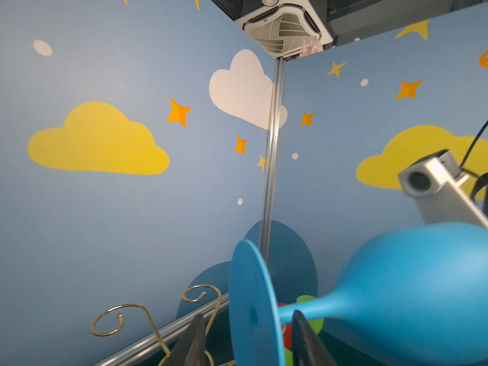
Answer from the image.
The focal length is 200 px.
distance from camera to the disc (centimeters) ... 9.9
TCP lateral offset to the disc (centimeters; positive means right) ... +0.6
